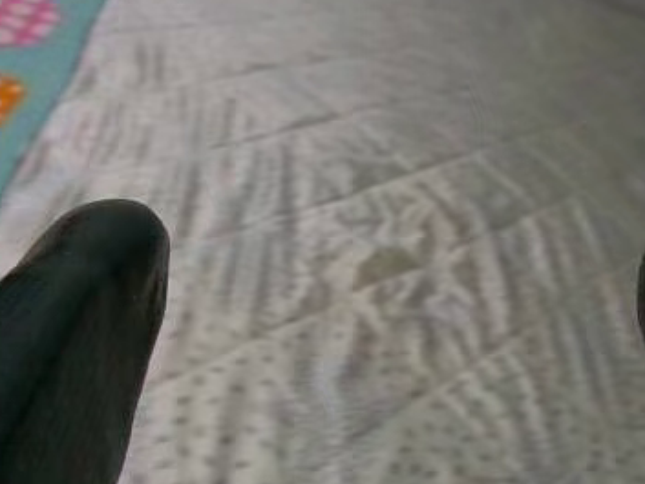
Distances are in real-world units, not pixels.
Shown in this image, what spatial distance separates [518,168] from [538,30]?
1.461ft

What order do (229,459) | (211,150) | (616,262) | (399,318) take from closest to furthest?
(229,459), (399,318), (211,150), (616,262)

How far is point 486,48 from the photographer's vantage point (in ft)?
3.29

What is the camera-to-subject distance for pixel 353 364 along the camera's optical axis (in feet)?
1.69

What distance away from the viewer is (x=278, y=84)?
75.2 centimetres

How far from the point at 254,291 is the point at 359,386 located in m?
0.10

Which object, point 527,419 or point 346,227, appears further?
point 346,227

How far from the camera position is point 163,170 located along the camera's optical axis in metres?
0.60

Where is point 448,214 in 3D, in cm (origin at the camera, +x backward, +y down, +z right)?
(-68.1, -2.5, 11.8)

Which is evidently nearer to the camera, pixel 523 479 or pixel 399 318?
pixel 523 479

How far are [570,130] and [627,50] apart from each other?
413 mm

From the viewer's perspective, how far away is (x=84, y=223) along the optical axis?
89mm

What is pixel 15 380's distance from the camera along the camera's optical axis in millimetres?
64

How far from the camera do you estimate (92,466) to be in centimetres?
7.9

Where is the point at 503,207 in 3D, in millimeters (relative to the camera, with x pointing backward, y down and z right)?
(-723, -34, 179)

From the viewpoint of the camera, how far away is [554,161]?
82.7 centimetres

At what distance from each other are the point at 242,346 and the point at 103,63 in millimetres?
330

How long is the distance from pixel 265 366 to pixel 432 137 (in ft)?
1.23

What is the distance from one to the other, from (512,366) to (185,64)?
16.44 inches

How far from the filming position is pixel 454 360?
0.55 meters

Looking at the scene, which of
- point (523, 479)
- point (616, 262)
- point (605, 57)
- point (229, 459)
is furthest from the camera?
point (605, 57)

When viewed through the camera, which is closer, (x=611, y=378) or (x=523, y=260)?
(x=611, y=378)

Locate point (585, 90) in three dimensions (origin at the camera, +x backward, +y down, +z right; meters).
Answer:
(-1.016, -0.213, 0.371)
